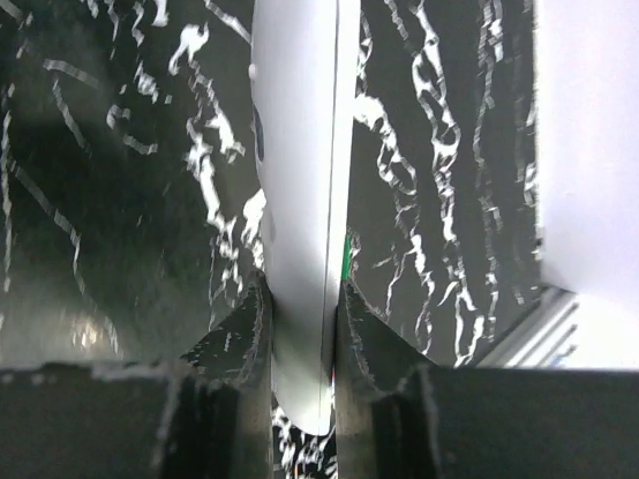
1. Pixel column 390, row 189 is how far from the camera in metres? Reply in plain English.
From the lens, pixel column 390, row 189 is about 0.275 m away.
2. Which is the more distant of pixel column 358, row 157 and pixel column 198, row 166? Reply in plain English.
Of the pair pixel column 358, row 157 and pixel column 198, row 166, the one farther out is pixel column 358, row 157.
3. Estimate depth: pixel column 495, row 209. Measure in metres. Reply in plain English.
The scene depth at pixel column 495, row 209 is 0.355 m.
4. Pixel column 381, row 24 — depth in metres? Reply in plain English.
Pixel column 381, row 24 lies at roughly 0.241 m from the camera.
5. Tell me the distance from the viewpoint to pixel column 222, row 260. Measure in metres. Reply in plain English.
The depth of pixel column 222, row 260 is 0.215 m.
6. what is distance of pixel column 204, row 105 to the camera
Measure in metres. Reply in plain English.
Pixel column 204, row 105 is at a depth of 0.192 m.
